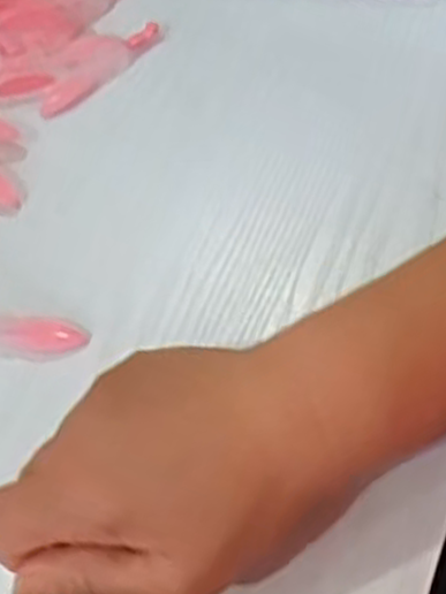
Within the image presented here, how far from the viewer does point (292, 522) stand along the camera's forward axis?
298 millimetres

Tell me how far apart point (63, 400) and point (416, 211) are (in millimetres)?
173

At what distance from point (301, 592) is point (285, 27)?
283mm

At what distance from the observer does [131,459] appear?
29.7 cm

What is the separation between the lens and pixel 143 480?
295 millimetres

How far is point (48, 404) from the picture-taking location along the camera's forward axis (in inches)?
15.16

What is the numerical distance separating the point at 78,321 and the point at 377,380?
156mm

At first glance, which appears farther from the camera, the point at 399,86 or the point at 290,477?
the point at 399,86

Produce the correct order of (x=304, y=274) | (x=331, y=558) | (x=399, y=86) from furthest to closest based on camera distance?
(x=399, y=86) → (x=304, y=274) → (x=331, y=558)

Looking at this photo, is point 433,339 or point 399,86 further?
point 399,86

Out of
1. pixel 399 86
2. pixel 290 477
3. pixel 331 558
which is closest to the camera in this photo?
pixel 290 477

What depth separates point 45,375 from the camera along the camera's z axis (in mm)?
392

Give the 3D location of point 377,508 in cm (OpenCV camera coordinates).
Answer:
(5.8, 7.8, 33.5)

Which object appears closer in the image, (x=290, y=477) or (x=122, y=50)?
(x=290, y=477)

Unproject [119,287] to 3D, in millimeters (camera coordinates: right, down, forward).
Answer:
(-46, -5, 407)

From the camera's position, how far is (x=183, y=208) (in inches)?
16.46

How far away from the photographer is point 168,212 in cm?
41.8

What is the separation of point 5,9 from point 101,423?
28.3 cm

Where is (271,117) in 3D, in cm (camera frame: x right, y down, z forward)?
(2.4, -8.9, 43.3)

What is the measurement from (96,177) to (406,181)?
0.15 meters

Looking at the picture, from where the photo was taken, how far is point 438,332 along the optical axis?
30.0 centimetres

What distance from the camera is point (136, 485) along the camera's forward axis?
0.29 metres

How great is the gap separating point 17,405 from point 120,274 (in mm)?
70
